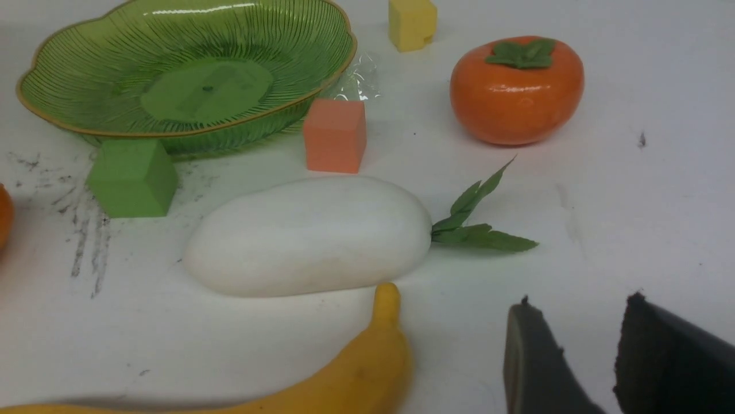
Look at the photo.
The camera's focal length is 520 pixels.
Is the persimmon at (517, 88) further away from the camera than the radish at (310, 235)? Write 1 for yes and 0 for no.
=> 1
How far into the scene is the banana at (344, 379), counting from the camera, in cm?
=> 21.8 cm
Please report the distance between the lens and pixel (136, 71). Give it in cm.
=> 44.7 cm
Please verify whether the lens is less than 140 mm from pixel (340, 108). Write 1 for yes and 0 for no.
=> 0
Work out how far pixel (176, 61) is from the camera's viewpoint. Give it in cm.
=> 46.4 cm
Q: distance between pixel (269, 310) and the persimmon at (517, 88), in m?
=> 0.200 m
